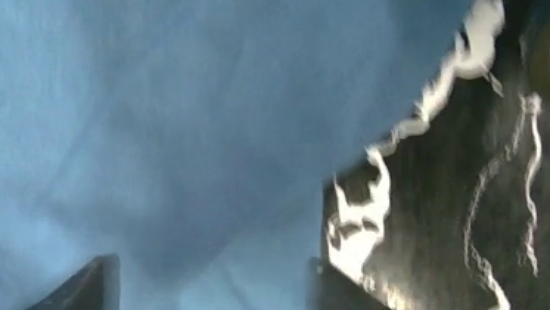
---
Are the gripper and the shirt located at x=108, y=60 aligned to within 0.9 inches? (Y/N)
N
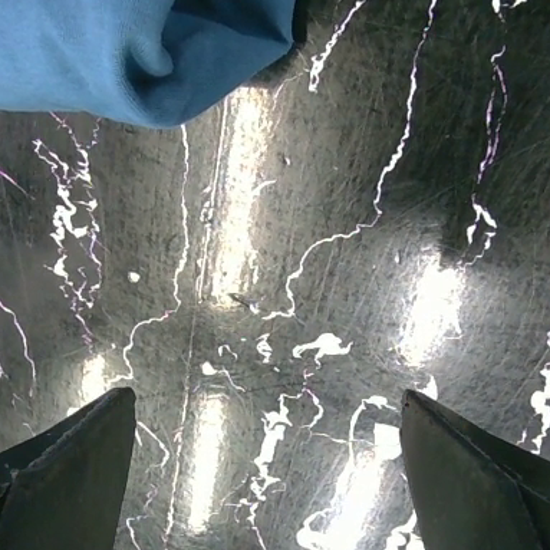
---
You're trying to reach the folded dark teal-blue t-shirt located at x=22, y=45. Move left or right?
left
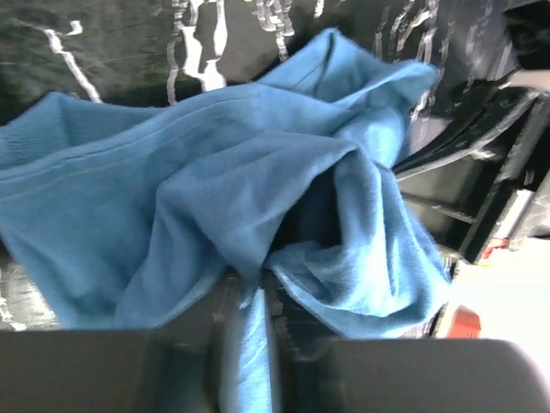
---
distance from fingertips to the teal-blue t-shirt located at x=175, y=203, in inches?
1.8 inches
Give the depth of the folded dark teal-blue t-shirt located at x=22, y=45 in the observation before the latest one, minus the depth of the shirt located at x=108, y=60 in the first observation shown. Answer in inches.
-1.4 inches
